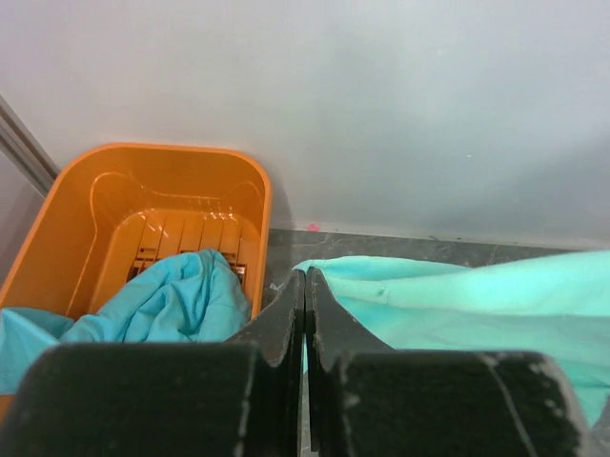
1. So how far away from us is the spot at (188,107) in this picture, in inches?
Close to 17.9 in.
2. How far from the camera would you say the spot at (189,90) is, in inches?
I'd estimate 17.0 in.
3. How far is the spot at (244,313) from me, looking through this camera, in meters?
The spot at (244,313) sits about 0.513 m away.
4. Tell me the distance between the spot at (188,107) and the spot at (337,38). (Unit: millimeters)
Roughly 199 mm.
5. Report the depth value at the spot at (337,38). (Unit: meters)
It's about 0.372 m away.
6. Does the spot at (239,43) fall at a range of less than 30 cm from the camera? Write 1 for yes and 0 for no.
0
